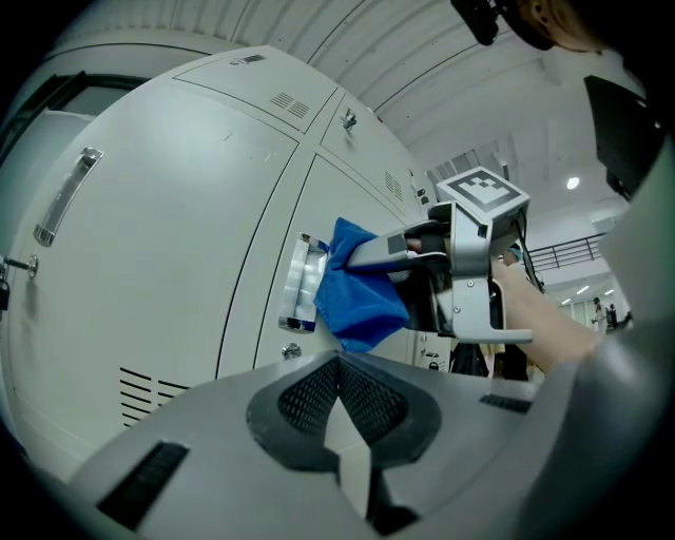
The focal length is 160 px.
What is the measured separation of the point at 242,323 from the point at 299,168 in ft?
0.656

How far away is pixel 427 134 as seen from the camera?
1143 millimetres

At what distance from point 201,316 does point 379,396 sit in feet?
0.454

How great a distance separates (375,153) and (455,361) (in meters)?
1.290

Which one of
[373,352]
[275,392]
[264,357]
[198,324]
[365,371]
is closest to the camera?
[275,392]

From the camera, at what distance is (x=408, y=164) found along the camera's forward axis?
0.508m

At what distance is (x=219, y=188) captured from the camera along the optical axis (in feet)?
0.414

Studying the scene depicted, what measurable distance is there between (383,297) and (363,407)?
0.093 metres

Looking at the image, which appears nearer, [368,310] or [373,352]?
[368,310]

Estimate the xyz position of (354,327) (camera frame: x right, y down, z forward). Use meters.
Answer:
(0.016, 0.051, 0.140)

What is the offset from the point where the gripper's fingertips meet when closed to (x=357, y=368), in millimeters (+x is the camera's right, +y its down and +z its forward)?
(4, 5, -24)

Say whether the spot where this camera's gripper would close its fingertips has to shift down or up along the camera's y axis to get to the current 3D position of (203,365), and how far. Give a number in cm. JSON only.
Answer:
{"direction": "down", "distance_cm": 2.3}

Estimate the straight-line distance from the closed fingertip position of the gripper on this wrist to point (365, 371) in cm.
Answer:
3.1

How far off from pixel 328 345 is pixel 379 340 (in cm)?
5.7

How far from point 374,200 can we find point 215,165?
259mm

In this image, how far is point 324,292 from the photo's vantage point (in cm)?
16.4

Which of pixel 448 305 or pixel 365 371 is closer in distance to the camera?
pixel 365 371

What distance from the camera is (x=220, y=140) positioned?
12.8cm

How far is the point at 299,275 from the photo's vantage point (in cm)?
16.6

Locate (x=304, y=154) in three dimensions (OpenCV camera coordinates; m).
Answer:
(-0.049, -0.173, 0.202)

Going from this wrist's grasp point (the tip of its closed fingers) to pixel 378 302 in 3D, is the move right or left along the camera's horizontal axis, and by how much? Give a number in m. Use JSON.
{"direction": "right", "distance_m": 0.029}

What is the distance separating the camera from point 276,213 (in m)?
0.162

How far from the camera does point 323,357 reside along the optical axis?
97 mm

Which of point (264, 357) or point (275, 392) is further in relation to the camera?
point (264, 357)

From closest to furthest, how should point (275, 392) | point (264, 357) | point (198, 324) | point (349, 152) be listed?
1. point (275, 392)
2. point (198, 324)
3. point (264, 357)
4. point (349, 152)

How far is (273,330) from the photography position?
0.456 feet

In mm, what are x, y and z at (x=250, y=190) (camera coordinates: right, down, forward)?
(-92, -86, 146)
